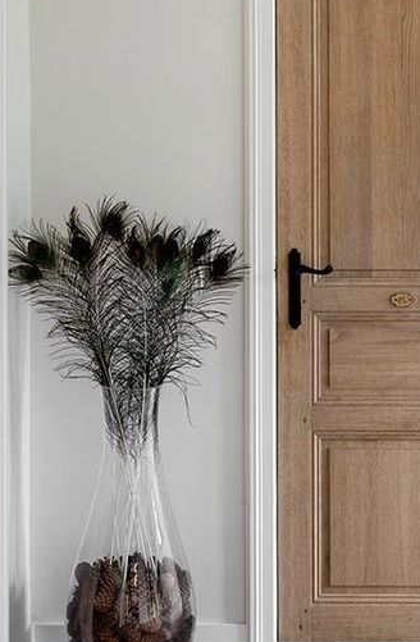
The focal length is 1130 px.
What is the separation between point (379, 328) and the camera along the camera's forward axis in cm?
344

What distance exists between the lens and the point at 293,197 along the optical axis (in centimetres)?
338

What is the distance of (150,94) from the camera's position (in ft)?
10.9

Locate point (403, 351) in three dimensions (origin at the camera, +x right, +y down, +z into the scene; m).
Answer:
(0.59, 0.09, 3.44)

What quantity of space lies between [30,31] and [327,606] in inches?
76.9

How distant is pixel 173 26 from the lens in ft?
10.9

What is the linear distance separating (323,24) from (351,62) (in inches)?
5.5

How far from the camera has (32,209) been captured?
11.1 feet

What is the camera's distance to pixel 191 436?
3.46 m

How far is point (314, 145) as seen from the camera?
336 centimetres

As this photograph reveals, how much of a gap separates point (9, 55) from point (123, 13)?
0.42 m

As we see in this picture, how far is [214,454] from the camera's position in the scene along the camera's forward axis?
3464 mm

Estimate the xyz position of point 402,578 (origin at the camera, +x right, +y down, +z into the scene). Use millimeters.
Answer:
(585, 779, 3502)

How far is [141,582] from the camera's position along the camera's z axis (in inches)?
121

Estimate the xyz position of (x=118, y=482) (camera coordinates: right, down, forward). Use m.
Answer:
(-0.25, 0.44, 3.15)

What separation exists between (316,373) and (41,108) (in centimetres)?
115

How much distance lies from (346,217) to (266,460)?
771mm

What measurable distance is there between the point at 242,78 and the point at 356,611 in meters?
1.65
